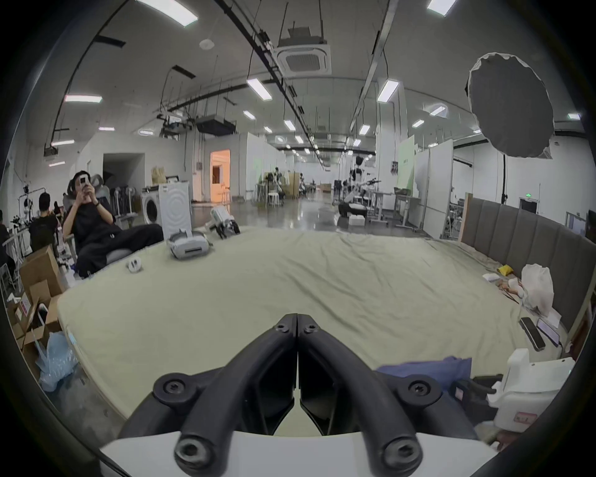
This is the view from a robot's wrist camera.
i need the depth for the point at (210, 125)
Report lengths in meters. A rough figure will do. about 5.3 m
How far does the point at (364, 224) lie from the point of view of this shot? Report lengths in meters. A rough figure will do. about 3.6 m
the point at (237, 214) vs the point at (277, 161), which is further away the point at (277, 161)
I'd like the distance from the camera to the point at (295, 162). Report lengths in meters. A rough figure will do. about 7.0 m
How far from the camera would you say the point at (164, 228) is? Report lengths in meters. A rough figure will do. about 2.0 m
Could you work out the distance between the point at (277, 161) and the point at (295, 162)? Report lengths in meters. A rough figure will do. about 0.8 m
